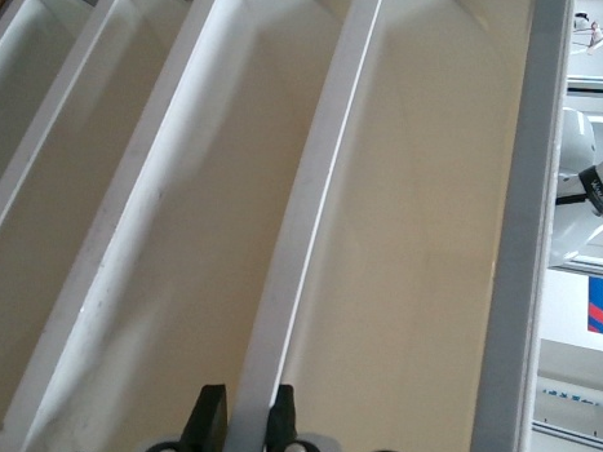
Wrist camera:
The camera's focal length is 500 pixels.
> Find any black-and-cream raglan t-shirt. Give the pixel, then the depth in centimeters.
Black-and-cream raglan t-shirt not found.
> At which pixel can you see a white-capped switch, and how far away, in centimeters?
No white-capped switch in view.
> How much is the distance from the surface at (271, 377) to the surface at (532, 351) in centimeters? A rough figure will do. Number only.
7
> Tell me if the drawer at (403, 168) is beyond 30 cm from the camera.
No.
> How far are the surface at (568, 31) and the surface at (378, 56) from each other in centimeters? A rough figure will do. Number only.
7
